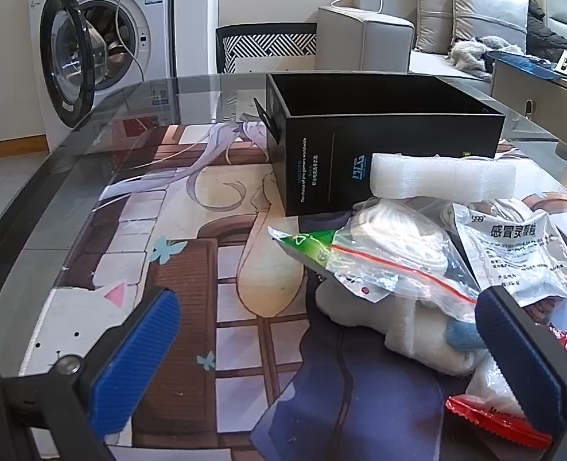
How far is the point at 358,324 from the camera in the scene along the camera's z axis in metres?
0.170

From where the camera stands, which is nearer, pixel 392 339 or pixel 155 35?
pixel 392 339

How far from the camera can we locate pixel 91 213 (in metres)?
0.254

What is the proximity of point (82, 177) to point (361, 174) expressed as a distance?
0.259 meters

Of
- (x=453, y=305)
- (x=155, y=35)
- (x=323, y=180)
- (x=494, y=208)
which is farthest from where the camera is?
(x=155, y=35)

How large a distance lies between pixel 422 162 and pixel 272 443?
0.541 ft

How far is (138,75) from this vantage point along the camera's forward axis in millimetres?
1147

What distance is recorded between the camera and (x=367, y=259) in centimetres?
14.3

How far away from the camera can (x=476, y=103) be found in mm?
257

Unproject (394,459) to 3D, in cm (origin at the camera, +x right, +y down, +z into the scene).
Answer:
(4.1, 9.6, 11.8)

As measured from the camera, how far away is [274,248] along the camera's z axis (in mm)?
225

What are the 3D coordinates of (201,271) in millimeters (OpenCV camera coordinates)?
(-50, 25, 208)

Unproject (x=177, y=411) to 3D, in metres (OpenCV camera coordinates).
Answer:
(-0.049, 0.081, 0.138)

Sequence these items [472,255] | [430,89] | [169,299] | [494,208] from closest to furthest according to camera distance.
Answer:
[169,299] < [472,255] < [494,208] < [430,89]

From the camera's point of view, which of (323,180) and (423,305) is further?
(323,180)

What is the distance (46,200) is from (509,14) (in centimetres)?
184.4

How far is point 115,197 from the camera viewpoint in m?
0.270

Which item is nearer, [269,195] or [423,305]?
[423,305]

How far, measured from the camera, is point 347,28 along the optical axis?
1114mm

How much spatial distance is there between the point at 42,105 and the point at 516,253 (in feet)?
5.286

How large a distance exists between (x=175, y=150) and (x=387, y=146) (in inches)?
8.44

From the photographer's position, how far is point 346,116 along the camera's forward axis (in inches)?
8.28

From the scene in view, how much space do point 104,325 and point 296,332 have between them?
105 millimetres
